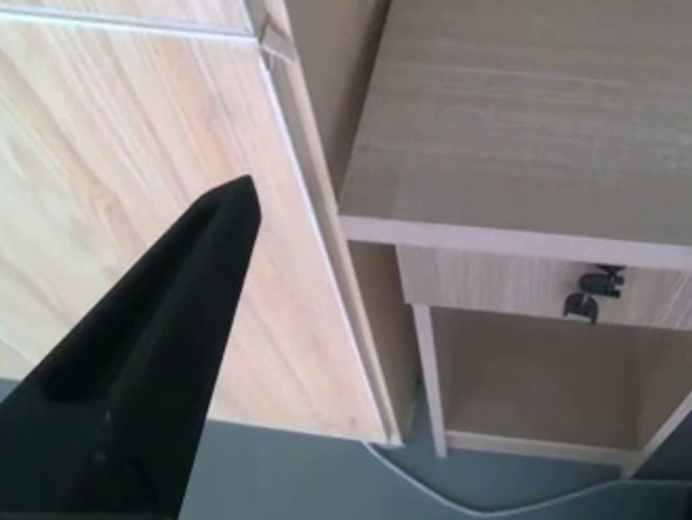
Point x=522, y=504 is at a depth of 101.7 centimetres.
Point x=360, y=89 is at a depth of 52.2 centimetres.
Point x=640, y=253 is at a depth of 40.3 centimetres.
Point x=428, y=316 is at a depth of 61.8 centimetres.
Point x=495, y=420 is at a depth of 95.8 centimetres.
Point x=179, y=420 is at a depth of 10.3 centimetres.
